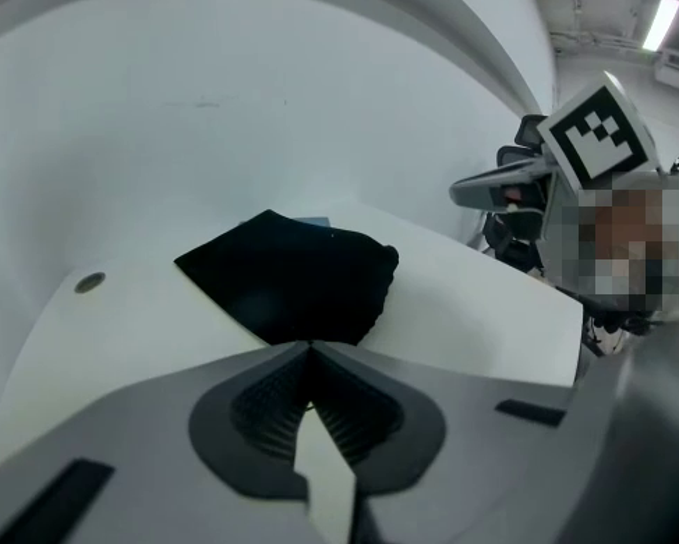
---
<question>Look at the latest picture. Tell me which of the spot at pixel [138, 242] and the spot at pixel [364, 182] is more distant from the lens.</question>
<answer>The spot at pixel [364, 182], it's more distant.</answer>
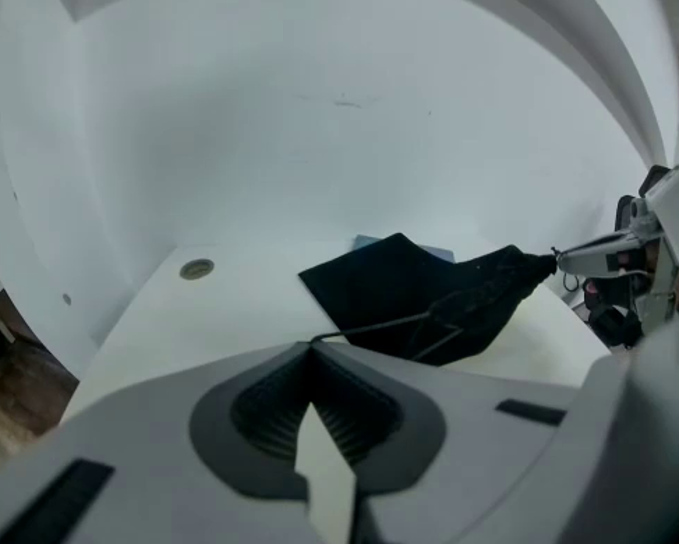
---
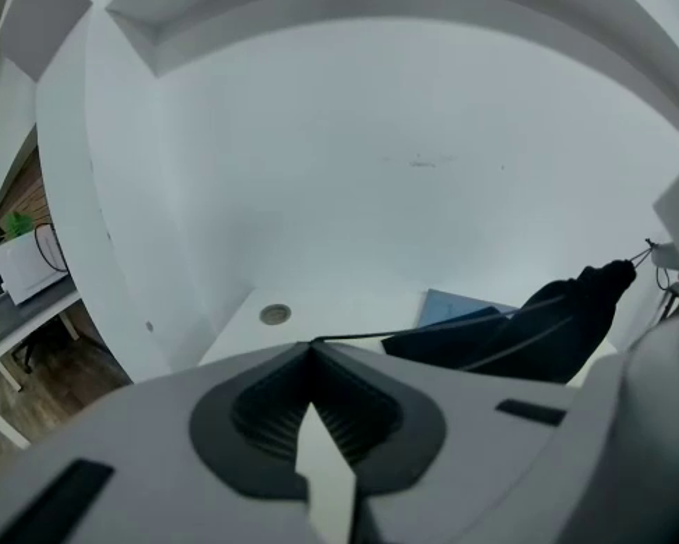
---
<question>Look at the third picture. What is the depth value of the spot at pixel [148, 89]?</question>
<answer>Close to 22.8 centimeters.</answer>
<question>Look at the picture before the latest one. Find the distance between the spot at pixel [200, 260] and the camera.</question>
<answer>About 36.3 centimeters.</answer>
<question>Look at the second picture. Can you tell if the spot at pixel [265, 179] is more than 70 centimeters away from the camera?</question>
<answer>no</answer>
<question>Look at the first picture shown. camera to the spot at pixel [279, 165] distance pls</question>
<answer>Roughly 42.0 centimeters from the viewpoint.</answer>
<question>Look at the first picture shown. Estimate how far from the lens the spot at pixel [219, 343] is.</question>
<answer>Approximately 22.0 centimeters.</answer>
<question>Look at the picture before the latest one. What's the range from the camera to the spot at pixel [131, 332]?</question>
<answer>Depth: 21.9 centimeters.</answer>
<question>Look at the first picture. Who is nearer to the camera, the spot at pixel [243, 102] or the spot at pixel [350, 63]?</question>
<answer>It looks like the spot at pixel [243, 102] is nearer.</answer>
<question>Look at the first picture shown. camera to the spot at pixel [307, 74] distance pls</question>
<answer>I'd say 33.7 centimeters.</answer>
